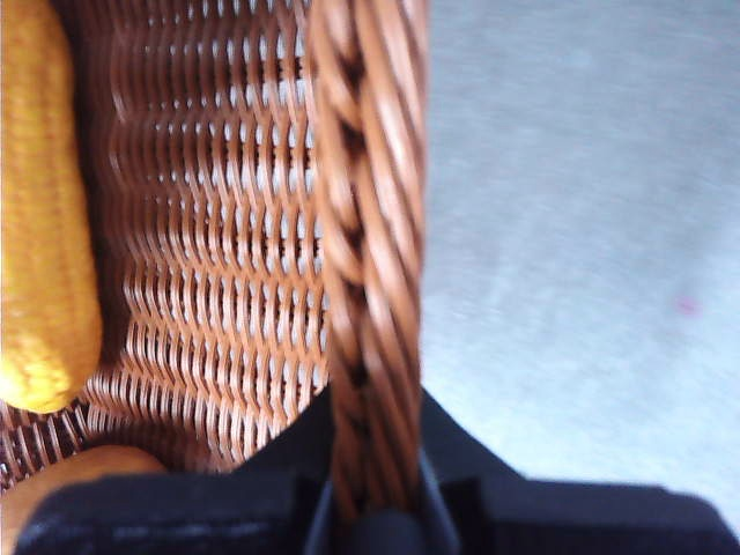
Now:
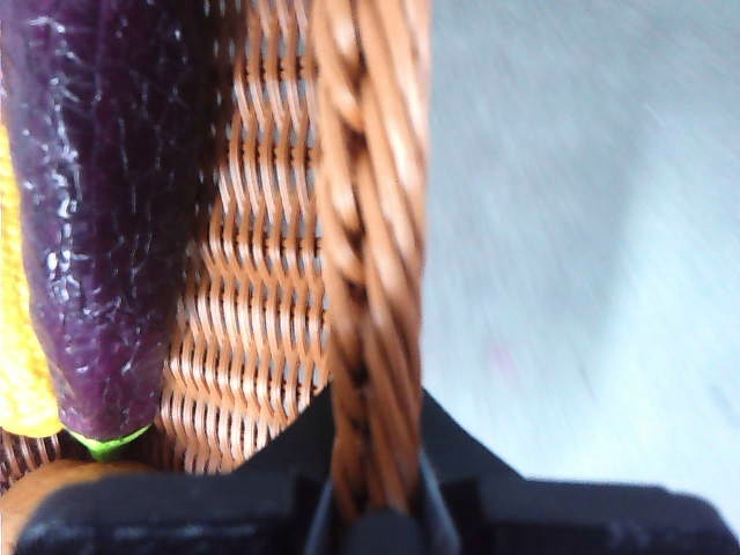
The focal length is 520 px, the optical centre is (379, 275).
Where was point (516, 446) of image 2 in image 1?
[684, 381]
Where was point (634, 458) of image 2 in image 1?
out of view
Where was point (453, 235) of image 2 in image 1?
[667, 190]
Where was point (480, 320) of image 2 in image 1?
[675, 266]
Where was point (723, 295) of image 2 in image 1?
out of view
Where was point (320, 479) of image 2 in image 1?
on the gripper
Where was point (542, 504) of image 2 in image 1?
on the gripper
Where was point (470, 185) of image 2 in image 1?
[691, 150]
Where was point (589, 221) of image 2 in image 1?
out of view
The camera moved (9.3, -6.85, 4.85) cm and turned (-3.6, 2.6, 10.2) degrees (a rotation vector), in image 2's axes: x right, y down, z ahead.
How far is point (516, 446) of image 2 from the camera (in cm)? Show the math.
Same point in image 1: (684, 381)
Lens distortion: small
With the camera's turn undone = (684, 381) rotated by (3.6, -2.6, -10.2) degrees = (662, 294)
Shift in y = 294 - 446 = -152 px
Pixels from centre = 294 - 275 = 19 px
Depth = (focal length * move down - pixels from centre * move ahead) / shift = (520 * (-6.85) - 19 * 4.85) / (-152) = (-3562 - 92.15) / (-152) = -3654.15 / (-152) = 24.0 cm
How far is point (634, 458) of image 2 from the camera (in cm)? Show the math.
Same point in image 1: out of view, so can't triangulate
Estimated depth ~ 22.8 cm
